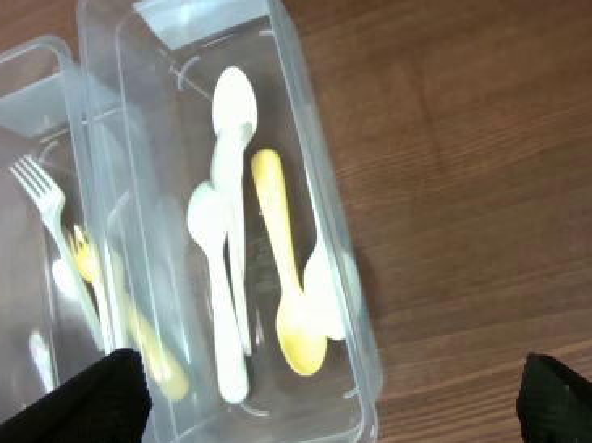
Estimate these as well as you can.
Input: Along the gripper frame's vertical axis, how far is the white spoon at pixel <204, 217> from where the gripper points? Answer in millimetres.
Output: down 113 mm
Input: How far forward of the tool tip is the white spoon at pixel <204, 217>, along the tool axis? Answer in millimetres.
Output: ~272 mm
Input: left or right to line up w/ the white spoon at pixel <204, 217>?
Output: left
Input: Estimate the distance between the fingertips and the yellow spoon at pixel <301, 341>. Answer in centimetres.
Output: ~26.2 cm
